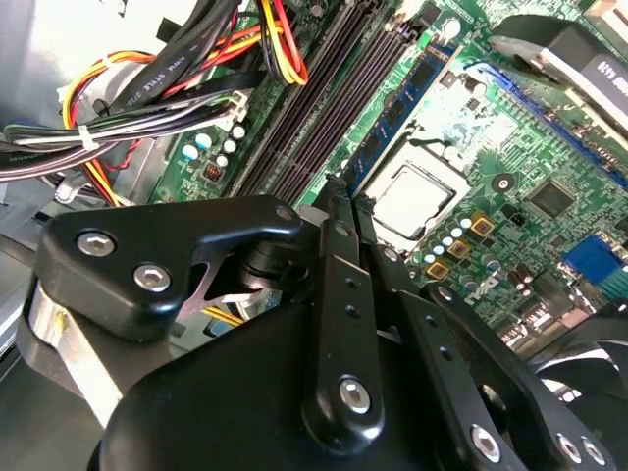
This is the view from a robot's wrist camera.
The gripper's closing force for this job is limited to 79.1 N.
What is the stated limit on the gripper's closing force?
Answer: 79.1 N
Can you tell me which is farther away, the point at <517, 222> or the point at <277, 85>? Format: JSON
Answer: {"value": "point at <517, 222>"}
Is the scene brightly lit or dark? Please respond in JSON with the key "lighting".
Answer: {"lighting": "brightly lit"}
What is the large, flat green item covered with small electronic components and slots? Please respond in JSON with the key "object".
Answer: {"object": "computer motherboard"}
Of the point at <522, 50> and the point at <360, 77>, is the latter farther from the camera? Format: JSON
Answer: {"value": true}
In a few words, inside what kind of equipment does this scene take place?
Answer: Inside an open computer case
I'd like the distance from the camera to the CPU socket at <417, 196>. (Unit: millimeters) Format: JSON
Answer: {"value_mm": 207}
